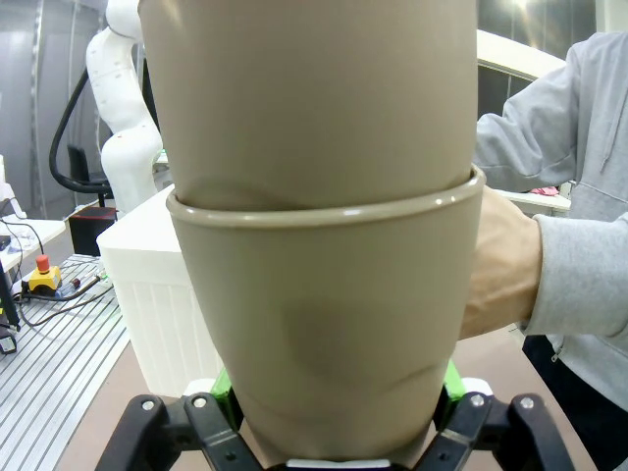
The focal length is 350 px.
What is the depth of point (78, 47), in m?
3.248
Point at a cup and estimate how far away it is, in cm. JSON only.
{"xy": [332, 308], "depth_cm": 6.5}
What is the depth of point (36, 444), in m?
0.364
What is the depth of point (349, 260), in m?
0.060
